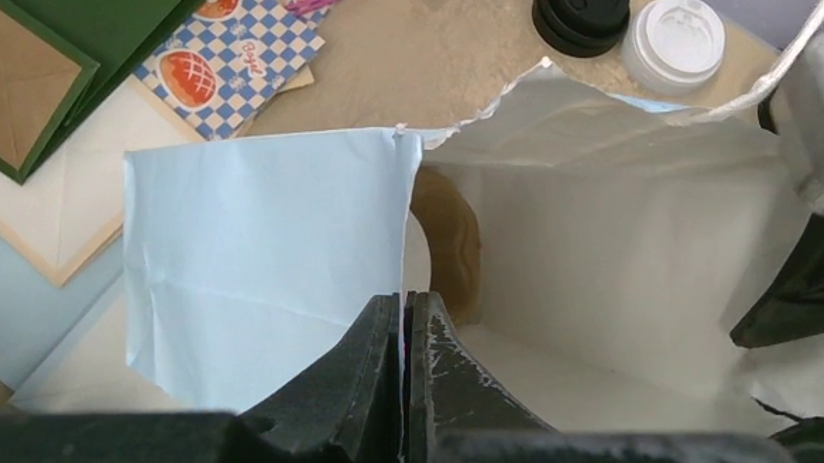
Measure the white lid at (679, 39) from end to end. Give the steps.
Actual size ~ 9.4 cm
Opposite edges: (637, 81), (710, 9)
Size in pixels = sqrt((710 - 637)**2 + (81 - 9)**2) = 103 px
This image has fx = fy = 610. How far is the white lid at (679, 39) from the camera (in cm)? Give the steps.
Depth = focal length * actual size / size in pixels = 610 * 9.4 / 103 = 55.7 cm
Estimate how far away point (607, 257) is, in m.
0.334
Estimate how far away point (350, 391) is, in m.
0.085
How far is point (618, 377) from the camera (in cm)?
33.0
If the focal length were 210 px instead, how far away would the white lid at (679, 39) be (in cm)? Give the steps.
Depth = focal length * actual size / size in pixels = 210 * 9.4 / 103 = 19.2 cm
